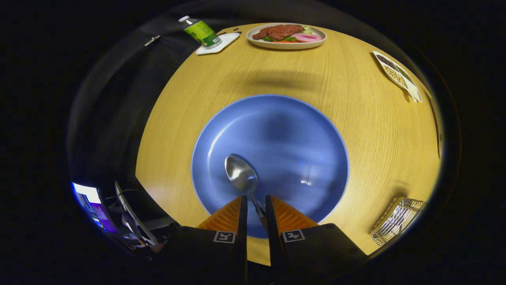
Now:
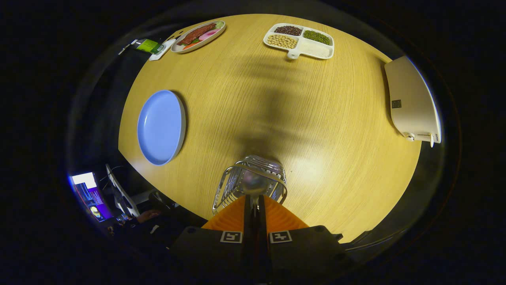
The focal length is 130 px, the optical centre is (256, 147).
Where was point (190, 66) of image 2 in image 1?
[305, 69]
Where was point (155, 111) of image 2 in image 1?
[240, 131]
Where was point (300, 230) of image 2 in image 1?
on the gripper
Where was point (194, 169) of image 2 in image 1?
hidden
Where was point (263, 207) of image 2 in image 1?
on the gripper
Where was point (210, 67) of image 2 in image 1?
[346, 82]
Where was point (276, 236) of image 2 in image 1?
on the gripper
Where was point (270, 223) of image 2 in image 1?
on the gripper
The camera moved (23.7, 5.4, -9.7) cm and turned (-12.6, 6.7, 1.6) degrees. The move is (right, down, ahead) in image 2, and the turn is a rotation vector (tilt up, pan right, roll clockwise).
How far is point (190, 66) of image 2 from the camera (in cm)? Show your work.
In image 1: (305, 69)
Lens distortion: too large to triangulate
Depth: about 24.3 cm
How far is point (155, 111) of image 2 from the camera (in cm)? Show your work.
In image 1: (240, 131)
Lens distortion: too large to triangulate
Depth: about 26.5 cm
